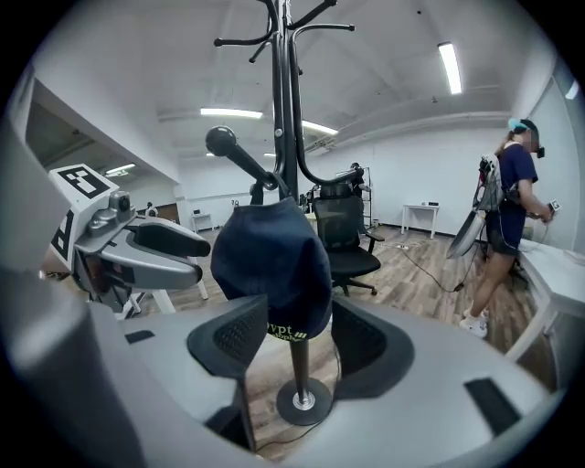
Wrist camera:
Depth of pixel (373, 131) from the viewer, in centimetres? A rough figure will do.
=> Around 322 cm.
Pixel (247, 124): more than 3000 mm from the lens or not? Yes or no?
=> yes
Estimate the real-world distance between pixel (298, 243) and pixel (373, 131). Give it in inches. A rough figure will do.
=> Looks like 191 in.
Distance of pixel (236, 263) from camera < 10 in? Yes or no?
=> yes
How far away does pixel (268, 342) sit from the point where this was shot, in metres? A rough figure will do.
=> I'd say 0.88 m.
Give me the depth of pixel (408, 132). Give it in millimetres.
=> About 2596 mm from the camera.
